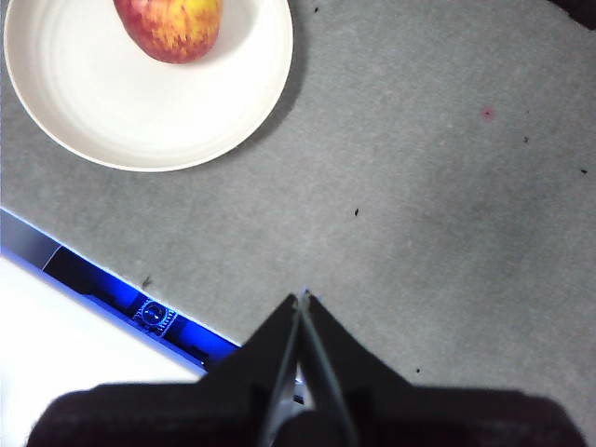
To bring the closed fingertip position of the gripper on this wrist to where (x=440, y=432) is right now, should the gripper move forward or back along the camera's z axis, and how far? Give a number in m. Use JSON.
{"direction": "back", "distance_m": 0.087}

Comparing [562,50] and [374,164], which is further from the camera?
[562,50]

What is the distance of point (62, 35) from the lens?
31.6cm

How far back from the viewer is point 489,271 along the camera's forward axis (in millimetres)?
324

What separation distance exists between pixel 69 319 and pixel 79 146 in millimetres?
124

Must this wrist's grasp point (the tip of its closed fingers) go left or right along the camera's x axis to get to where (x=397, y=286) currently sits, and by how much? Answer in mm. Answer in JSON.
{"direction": "right", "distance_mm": 70}

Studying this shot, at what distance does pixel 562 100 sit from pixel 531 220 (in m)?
0.104

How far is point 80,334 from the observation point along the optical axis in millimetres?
303

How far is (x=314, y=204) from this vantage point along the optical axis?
12.64 inches

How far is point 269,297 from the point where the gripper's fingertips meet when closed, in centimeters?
18.2

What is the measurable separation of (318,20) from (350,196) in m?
0.145

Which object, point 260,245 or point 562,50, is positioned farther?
point 562,50

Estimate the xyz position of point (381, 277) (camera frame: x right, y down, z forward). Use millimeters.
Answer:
(58, 42, 318)

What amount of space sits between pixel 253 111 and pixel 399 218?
138 millimetres

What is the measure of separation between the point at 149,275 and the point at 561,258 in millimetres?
314

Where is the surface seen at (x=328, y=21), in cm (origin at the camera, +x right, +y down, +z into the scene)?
(1.8, -16.1, 33.7)

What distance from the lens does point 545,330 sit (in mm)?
323

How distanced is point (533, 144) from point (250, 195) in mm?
228

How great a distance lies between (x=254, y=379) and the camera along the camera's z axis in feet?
0.243

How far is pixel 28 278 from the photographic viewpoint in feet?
1.002

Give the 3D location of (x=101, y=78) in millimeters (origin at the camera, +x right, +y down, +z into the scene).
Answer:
(-153, -108, 317)

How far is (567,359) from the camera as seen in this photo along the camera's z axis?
32.1cm

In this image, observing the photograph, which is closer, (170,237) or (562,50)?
(170,237)

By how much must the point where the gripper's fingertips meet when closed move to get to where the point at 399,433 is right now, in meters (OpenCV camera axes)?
(0.011, -0.002, -0.086)

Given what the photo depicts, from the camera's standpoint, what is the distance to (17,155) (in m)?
0.309
